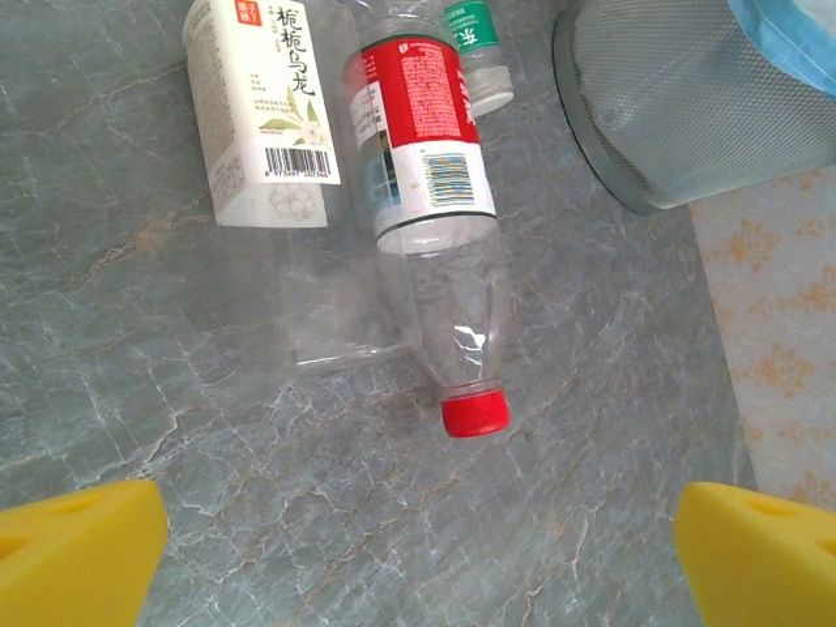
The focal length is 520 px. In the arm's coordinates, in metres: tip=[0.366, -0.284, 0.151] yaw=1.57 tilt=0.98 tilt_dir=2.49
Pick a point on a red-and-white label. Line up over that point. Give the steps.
Red-and-white label: at (416, 103)
Going straight down, the gripper lands at: (182, 481)
Gap right in the picture ≈ 0.069 m
Gap up in the picture ≈ 0.167 m
Picture right, in the arm's axes = (cos(yaw), sin(yaw)) = (cos(1.57), sin(1.57)) = (0.001, 1.000)
Picture up, in the arm's axes = (-sin(yaw), cos(yaw)) = (-1.000, 0.001)
Move = gap right × picture right + gap up × picture up = 0.069 × (0.001, 1.000) + 0.167 × (-1.000, 0.001) = (-0.167, 0.069) m
Goal = tip + move = (0.366, -0.284) + (-0.167, 0.069) = (0.199, -0.215) m
Length of the move = √((-0.167)² + 0.069²) = 0.181 m
Already lined up (within 0.02 m)? 0.181 ≥ 0.02, so no
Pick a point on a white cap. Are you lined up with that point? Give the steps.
White cap: at (489, 84)
Going straight down, the gripper lands at: (182, 481)
Gap right in the picture ≈ 0.132 m
Gap up in the picture ≈ 0.216 m
Picture right, in the arm's axes = (cos(yaw), sin(yaw)) = (cos(1.57), sin(1.57)) = (0.001, 1.000)
Picture up, in the arm's axes = (-sin(yaw), cos(yaw)) = (-1.000, 0.001)
Move = gap right × picture right + gap up × picture up = 0.132 × (0.001, 1.000) + 0.216 × (-1.000, 0.001) = (-0.216, 0.132) m
Goal = tip + move = (0.366, -0.284) + (-0.216, 0.132) = (0.150, -0.152) m
Length of the move = √((-0.216)² + 0.132²) = 0.253 m
Lined up (within 0.02 m)? 0.253 ≥ 0.02, so no
